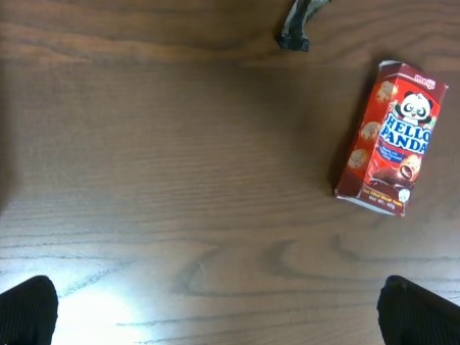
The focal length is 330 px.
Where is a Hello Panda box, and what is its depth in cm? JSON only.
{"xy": [397, 127], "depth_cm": 32.6}
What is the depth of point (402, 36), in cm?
37.5
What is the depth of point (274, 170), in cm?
34.2
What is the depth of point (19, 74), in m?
0.279
